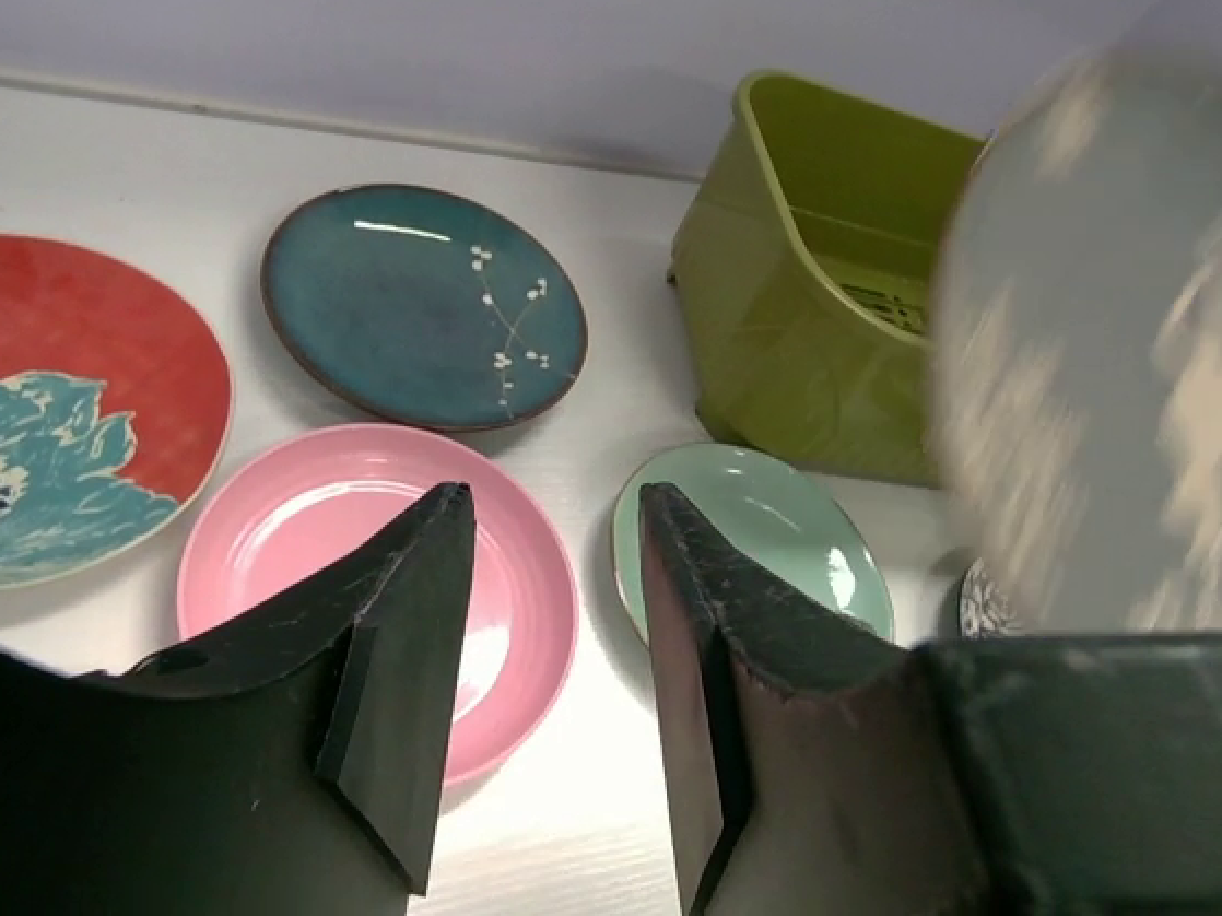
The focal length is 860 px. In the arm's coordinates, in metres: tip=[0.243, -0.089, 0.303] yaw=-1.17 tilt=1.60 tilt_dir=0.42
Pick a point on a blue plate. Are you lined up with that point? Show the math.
Blue plate: pixel (412, 298)
Going straight down, the gripper lands at: (317, 870)
Error right in the image: about -0.007 m (as if seen from straight overhead; perspective puts the point's pixel right of the landing spot)
Error up in the image: about 0.342 m
Image right, in the arm's axes = (cos(yaw), sin(yaw)) = (cos(-1.17), sin(-1.17)) = (0.390, -0.921)
Image up, in the arm's axes = (-sin(yaw), cos(yaw)) = (0.921, 0.390)
Move = error right * image right + error up * image up = -0.007 * (0.390, -0.921) + 0.342 * (0.921, 0.390) = (0.312, 0.140) m
Goal = tip + move = (0.243, -0.089) + (0.312, 0.140) = (0.555, 0.051) m
Length of the move = sqrt(0.312^2 + 0.140^2) = 0.342 m
Lined up (within 0.02 m)? 0.342 >= 0.02, so no
